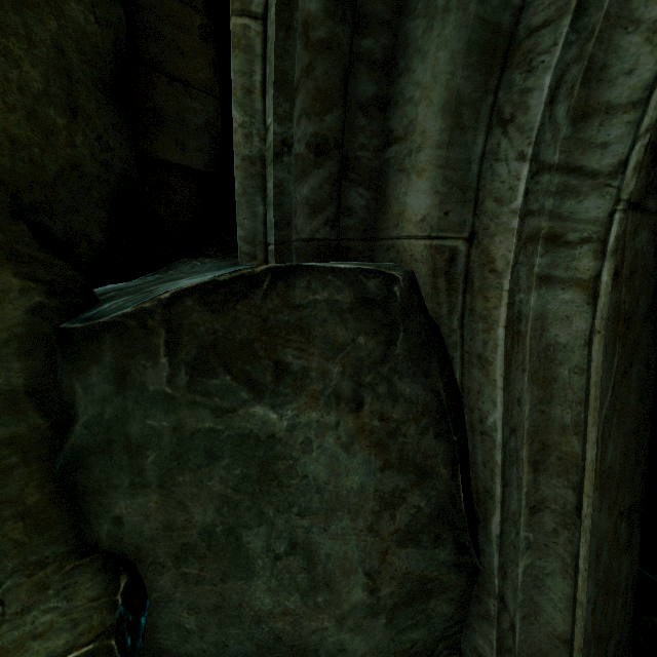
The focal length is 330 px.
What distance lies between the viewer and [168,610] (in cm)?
94

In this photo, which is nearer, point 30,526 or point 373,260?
point 30,526

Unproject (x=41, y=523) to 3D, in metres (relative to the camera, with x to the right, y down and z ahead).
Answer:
(-0.72, 0.49, 0.82)

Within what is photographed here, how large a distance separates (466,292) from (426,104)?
22.2 inches

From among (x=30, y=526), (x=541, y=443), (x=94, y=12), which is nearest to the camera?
(x=30, y=526)

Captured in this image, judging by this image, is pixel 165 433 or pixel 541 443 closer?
pixel 165 433

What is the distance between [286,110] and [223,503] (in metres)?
1.23

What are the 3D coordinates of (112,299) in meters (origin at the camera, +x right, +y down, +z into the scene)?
(-0.66, -0.09, 1.01)

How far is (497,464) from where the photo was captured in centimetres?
104

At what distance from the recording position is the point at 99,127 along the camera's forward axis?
1.11 meters

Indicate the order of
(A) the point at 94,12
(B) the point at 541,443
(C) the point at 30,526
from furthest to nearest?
1. (A) the point at 94,12
2. (B) the point at 541,443
3. (C) the point at 30,526

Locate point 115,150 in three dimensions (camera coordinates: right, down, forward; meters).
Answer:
(-0.76, -0.63, 1.17)

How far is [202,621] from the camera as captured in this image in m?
0.96

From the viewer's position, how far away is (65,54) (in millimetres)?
1011

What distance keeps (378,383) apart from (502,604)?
90cm

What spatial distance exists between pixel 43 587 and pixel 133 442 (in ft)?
1.22

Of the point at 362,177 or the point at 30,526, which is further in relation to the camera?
the point at 362,177

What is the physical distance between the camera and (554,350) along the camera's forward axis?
0.97 meters

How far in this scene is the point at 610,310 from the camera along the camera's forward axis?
0.86 metres

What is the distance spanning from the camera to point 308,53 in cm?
90

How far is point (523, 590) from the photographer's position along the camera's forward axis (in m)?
1.06

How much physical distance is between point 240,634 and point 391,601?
0.47 meters

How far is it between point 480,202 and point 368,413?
2.38 feet
